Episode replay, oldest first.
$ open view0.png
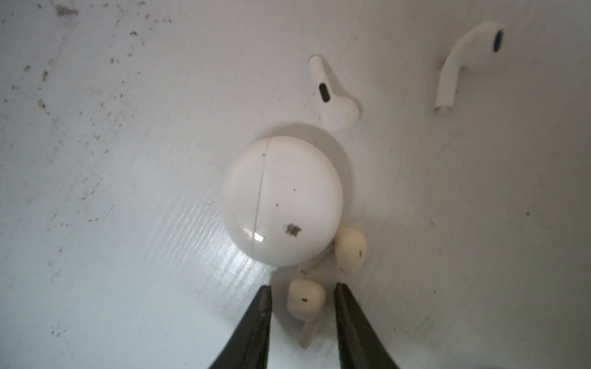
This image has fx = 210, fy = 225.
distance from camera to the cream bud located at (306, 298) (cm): 9.4
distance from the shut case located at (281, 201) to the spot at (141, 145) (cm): 7.6
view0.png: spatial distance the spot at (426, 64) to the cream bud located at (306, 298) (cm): 11.0
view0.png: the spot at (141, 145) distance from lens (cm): 9.9
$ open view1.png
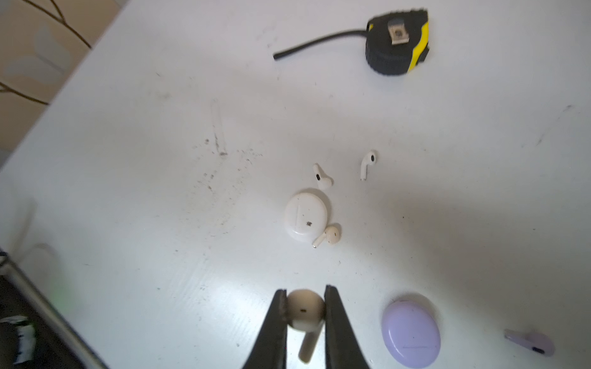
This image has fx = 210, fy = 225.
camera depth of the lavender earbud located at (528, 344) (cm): 17.4
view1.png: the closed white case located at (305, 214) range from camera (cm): 22.9
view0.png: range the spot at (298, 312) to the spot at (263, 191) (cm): 5.6
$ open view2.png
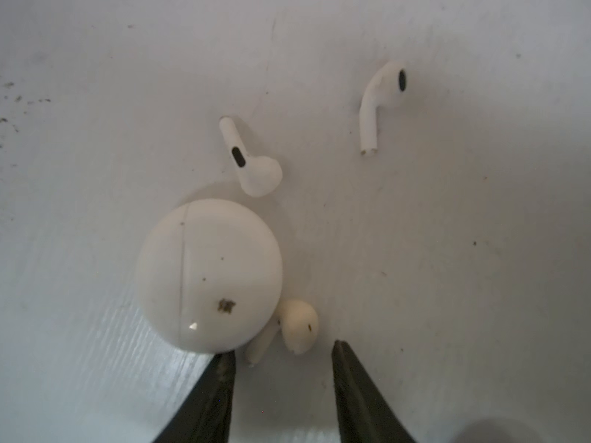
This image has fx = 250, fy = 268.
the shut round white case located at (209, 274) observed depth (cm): 8.0
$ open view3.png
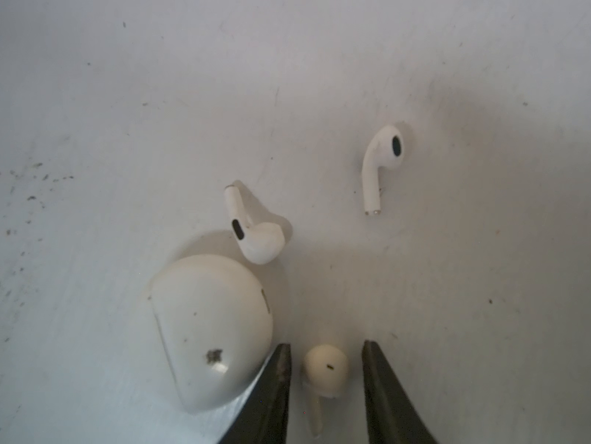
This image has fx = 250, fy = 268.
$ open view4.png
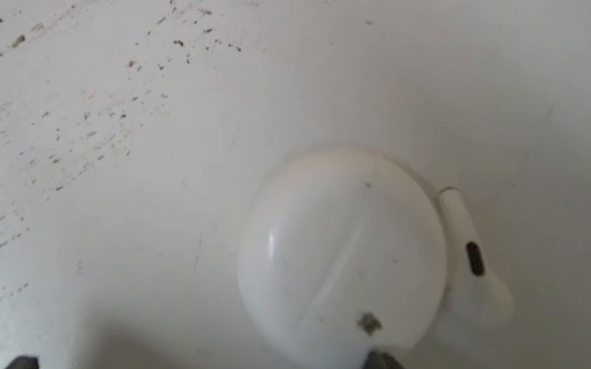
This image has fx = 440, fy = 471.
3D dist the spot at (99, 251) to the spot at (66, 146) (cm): 3.0
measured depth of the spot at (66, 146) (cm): 11.8
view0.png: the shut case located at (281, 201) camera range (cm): 7.9
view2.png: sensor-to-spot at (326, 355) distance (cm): 10.2
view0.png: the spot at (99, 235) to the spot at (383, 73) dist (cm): 15.3
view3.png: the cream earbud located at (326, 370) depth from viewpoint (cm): 9.9
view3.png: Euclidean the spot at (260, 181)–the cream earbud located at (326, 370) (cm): 7.6
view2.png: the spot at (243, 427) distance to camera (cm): 10.0
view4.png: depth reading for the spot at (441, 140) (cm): 14.2
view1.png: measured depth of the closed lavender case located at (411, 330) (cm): 18.6
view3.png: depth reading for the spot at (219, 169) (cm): 10.9
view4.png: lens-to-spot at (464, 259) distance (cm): 13.6
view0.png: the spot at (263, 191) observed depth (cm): 7.9
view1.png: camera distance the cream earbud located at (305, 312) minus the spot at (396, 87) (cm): -16.9
